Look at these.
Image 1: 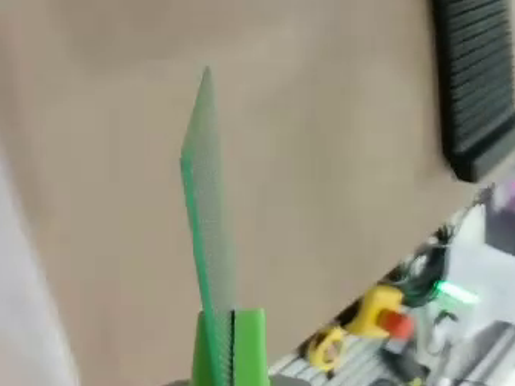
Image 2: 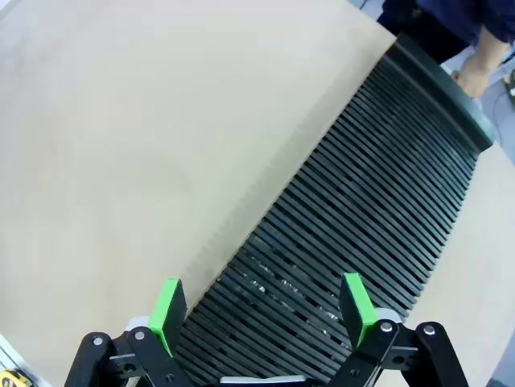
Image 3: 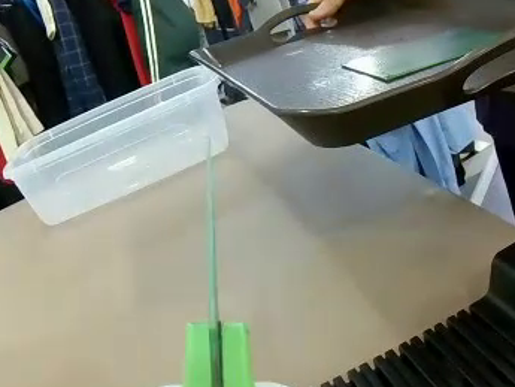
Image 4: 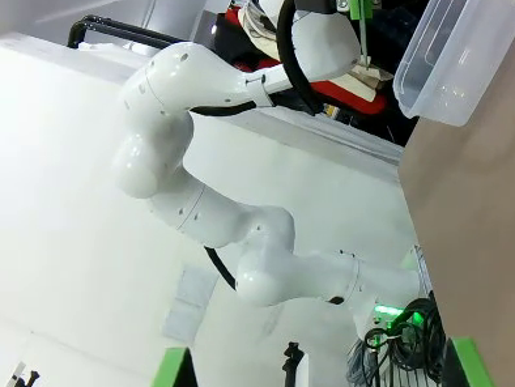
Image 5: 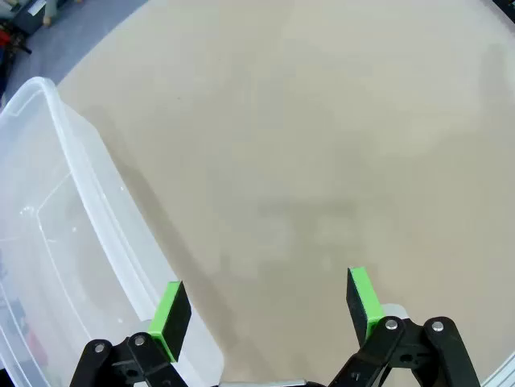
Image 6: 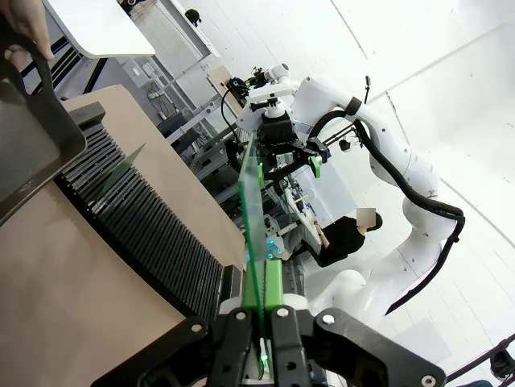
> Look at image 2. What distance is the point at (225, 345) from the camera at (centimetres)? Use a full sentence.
The image puts the point at (225, 345) at a depth of 22.1 centimeters.
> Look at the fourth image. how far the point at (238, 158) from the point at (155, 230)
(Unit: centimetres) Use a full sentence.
The point at (155, 230) lies at a distance from the point at (238, 158) of about 57.2 centimeters.
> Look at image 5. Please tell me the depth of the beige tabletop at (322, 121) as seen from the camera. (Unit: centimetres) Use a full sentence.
The beige tabletop at (322, 121) appears at a camera distance of 25.4 centimeters.
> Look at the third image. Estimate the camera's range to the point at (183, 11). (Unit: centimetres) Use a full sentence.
The point at (183, 11) is at a depth of 179.6 centimeters.
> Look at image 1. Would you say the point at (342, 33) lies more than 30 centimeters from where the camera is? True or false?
true
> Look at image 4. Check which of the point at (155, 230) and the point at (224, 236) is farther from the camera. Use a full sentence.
When the point at (155, 230) and the point at (224, 236) are compared by camera distance, the farther is the point at (155, 230).
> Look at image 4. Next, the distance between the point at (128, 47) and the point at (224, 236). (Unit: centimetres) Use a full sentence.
The real-world distance between the point at (128, 47) and the point at (224, 236) is approximately 177.0 centimeters.
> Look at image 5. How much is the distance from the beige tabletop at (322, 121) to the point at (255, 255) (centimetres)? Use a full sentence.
A straight line from the beige tabletop at (322, 121) to the point at (255, 255) would be 13.4 centimeters long.
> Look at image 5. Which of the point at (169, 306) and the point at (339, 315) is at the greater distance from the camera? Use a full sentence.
For the point at (169, 306) versus the point at (339, 315), the deeper object is the point at (339, 315).
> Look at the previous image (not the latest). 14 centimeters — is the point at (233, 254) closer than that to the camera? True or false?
false
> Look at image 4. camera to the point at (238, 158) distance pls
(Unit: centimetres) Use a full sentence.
Judging by eye, the point at (238, 158) is 202.4 centimeters from the camera.
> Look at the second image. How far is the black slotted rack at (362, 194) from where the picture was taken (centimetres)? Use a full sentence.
Along the camera's viewing axis, the black slotted rack at (362, 194) is 26.1 centimeters out.
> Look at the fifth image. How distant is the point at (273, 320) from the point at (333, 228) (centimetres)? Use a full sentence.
distance from the point at (333, 228) to the point at (273, 320) is roughly 9.6 centimeters
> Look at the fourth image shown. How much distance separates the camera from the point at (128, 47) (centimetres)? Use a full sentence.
Seen from the camera, the point at (128, 47) lies at a depth of 235.3 centimeters.
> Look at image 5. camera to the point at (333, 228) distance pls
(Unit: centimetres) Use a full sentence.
The point at (333, 228) sits 24.2 centimeters from the camera.
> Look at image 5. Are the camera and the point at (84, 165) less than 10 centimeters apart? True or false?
false
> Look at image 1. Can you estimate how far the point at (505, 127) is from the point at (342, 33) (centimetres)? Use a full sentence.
The point at (342, 33) and the point at (505, 127) are 32.5 centimeters apart.
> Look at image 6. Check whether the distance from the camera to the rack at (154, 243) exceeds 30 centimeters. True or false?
true
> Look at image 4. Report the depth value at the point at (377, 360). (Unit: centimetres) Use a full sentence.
Measured from the camera, the point at (377, 360) is 95.9 centimeters away.
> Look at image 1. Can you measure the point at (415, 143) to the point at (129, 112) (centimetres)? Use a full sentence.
The actual distance between the point at (415, 143) and the point at (129, 112) is close to 35.0 centimeters.
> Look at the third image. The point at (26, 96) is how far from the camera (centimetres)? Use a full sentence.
From where the picture was taken, the point at (26, 96) is about 181.0 centimeters away.
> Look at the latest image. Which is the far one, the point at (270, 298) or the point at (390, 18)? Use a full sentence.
Comparing the point at (390, 18) and the point at (270, 298), the more distant object is the point at (390, 18).
